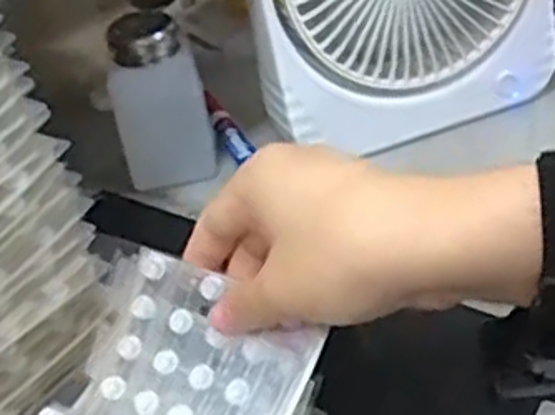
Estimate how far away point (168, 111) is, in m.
0.56
